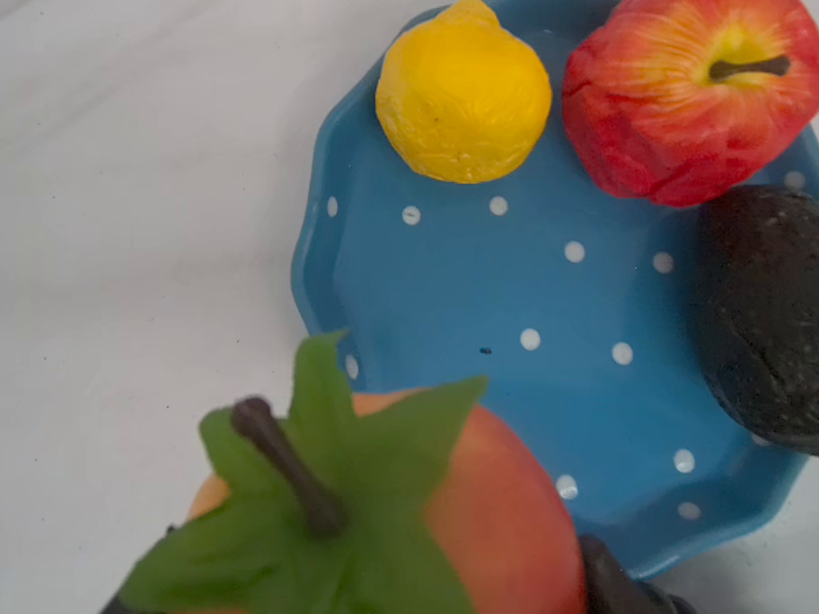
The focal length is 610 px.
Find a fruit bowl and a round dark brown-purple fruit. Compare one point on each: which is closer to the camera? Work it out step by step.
Fruit bowl: pixel (523, 280), depth ≈ 22.1 cm
Round dark brown-purple fruit: pixel (798, 318), depth ≈ 16.7 cm
Comparison: 16.7 < 22.1
Closer: round dark brown-purple fruit
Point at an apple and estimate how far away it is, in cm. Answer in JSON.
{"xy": [697, 82], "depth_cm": 16.5}
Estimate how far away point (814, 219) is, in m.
0.184
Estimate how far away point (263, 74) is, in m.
0.244
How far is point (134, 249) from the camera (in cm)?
23.2
